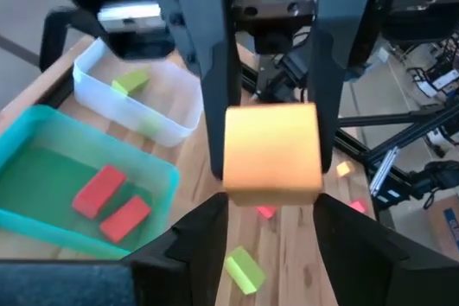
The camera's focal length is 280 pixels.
With depth held fixed, what translation aligns the gripper with the green block at (x=246, y=273)? A rough figure will do. Answer: 2 cm to the left / 23 cm down.
So how far away from us is the teal bin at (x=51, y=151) in this picture? A rough figure will do. Answer: 36 cm.
What is the lateral distance, with direction, from the gripper tips to the red bar block at (x=103, y=185)? A rough figure will do. Answer: 19 cm to the left.
